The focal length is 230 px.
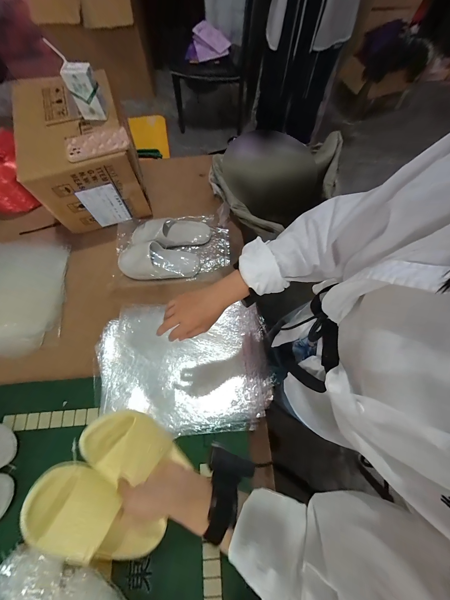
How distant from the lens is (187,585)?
0.514 metres

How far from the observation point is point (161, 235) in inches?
28.17

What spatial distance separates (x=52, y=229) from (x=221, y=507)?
88.6 cm

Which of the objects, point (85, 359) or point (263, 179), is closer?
point (85, 359)

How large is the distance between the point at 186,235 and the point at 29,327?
534mm

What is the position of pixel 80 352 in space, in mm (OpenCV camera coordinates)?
(-423, 153, 660)

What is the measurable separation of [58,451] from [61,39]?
6.909 ft

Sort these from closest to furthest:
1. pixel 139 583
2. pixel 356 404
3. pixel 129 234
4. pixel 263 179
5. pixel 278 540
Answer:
1. pixel 356 404
2. pixel 278 540
3. pixel 139 583
4. pixel 129 234
5. pixel 263 179

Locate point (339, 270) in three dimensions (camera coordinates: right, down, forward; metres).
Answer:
(0.190, -0.048, 0.373)

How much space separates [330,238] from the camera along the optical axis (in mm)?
317

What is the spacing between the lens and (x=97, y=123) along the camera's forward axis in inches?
25.07

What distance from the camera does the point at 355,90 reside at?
1495 mm

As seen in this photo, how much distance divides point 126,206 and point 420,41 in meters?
2.115

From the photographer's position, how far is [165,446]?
39.4 centimetres

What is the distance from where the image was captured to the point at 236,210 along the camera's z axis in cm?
75.4

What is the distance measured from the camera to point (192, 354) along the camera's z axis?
0.640 metres

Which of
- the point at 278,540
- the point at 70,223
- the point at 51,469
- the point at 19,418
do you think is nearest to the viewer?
the point at 278,540

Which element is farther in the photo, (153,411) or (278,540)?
(153,411)

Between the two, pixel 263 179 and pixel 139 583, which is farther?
pixel 263 179

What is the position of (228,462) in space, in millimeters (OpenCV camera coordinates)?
(5, 235, 328)

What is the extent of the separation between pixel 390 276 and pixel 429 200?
0.222 ft

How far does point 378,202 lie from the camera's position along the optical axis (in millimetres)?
267

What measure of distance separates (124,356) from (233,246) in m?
0.481
